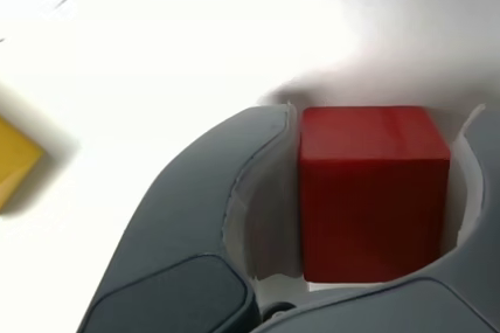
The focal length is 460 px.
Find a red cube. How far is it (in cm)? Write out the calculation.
Location: (374, 162)
Edges: (300, 194), (445, 194)
Apparent size = 445 − 300 = 145 px
Physical size ≈ 3.6 cm
Distance from the camera = focal length × physical size / apparent size = 460 × 3.6 / 145 = 11.4 cm
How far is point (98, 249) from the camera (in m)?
0.183
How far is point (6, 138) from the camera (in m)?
0.156
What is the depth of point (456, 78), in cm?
14.6
